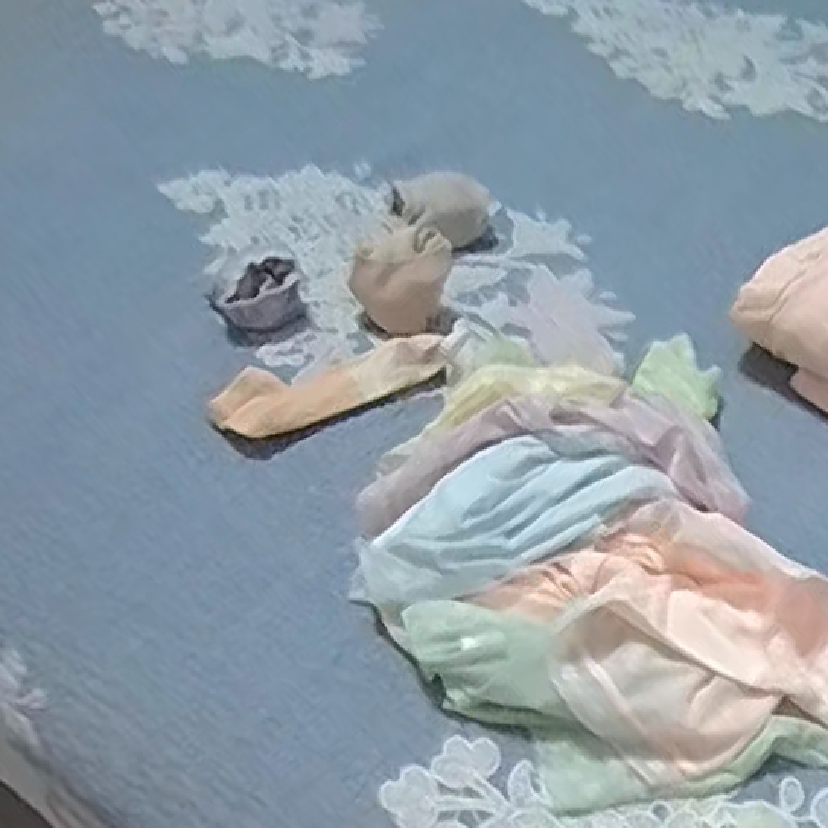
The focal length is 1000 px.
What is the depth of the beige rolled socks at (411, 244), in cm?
71.3
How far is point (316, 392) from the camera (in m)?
0.628
